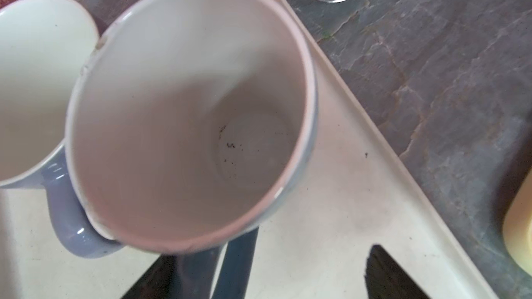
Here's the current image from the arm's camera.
1. I want to know the distance between the gripper fingertips and the lavender mug at (13, 92). No need to be exact.
16 cm
